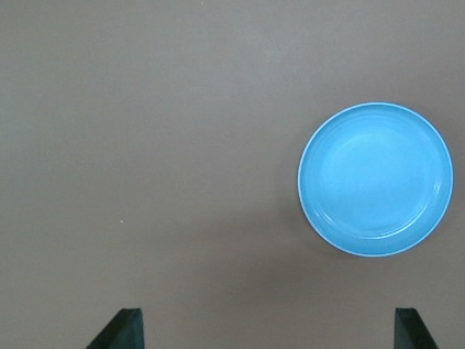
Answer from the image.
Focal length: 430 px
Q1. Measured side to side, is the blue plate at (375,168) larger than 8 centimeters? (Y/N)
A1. Y

